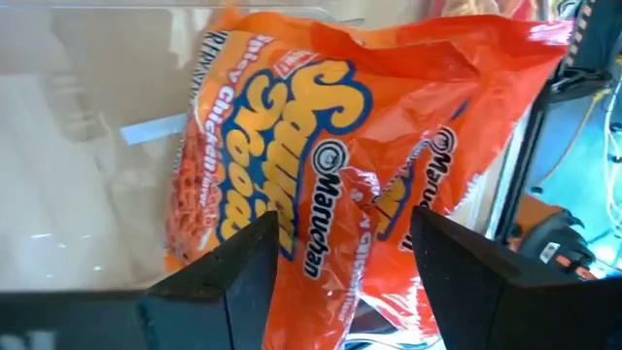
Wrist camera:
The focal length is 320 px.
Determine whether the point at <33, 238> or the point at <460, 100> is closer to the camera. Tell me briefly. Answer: The point at <460, 100> is closer.
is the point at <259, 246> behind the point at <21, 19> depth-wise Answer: no
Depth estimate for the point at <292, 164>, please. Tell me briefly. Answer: It's about 4.1in away.
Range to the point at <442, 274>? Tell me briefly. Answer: About 3.3in from the camera.
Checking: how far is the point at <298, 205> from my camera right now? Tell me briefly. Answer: The camera is 4.1in from the point at <298, 205>.
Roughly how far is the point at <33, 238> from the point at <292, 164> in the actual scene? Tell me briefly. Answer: approx 5.4in
